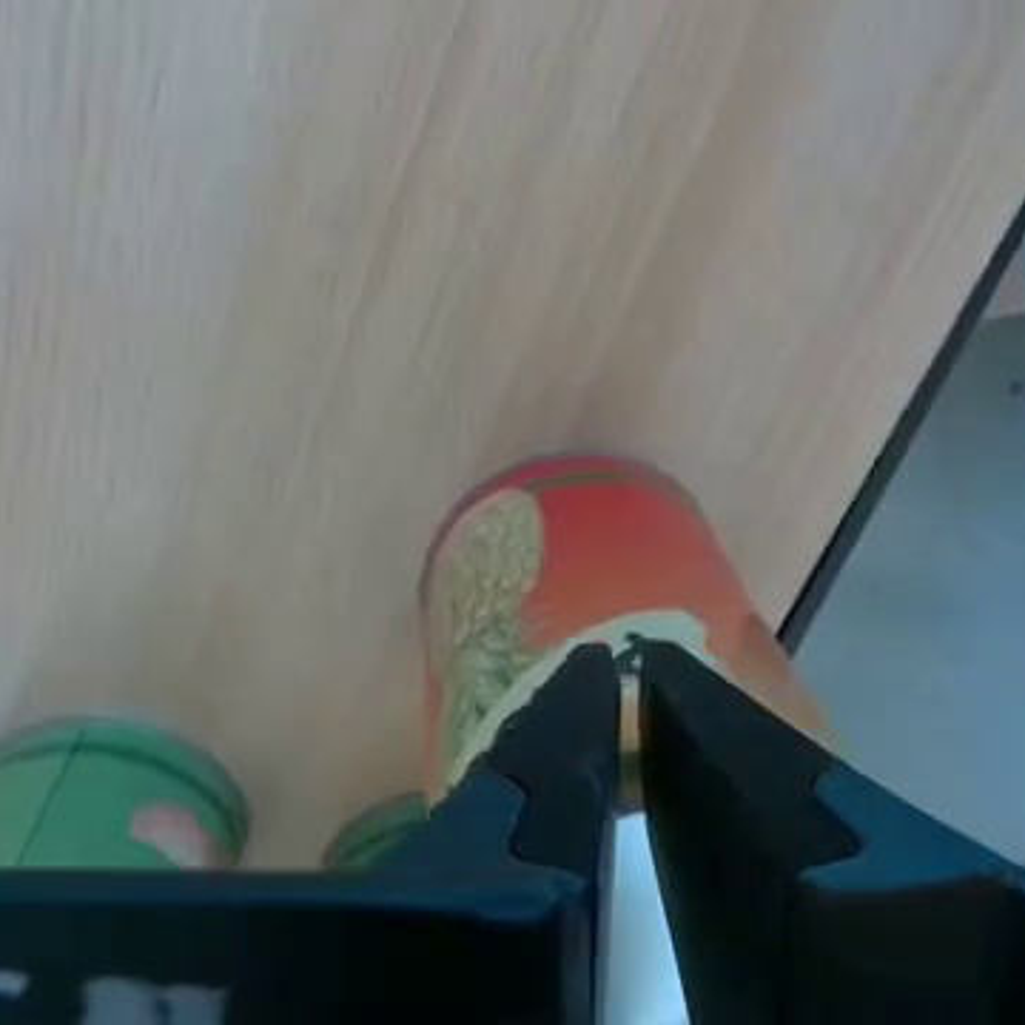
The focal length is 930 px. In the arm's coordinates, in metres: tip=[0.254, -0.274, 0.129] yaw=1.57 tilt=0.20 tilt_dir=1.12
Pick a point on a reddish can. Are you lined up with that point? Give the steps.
Reddish can: at (565, 616)
Spot straight below the gripper: (501, 431)
Offset right in the image: about 0.001 m
Offset up in the image: about -0.010 m
Image right, in the arm's axes = (cos(yaw), sin(yaw)) = (cos(1.57), sin(1.57)) = (0.001, 1.000)
Image up, in the arm's axes = (-sin(yaw), cos(yaw)) = (-1.000, 0.001)
Move = offset right * image right + offset up * image up = 0.001 * (0.001, 1.000) + (-0.010) * (-1.000, 0.001) = (0.010, 0.001) m
Target = tip + move = (0.254, -0.274) + (0.010, 0.001) = (0.264, -0.273) m
Distance to move = sqrt(0.010^2 + 0.001^2) = 0.010 m
Lined up (within 0.02 m)? 0.010 < 0.02, so yes
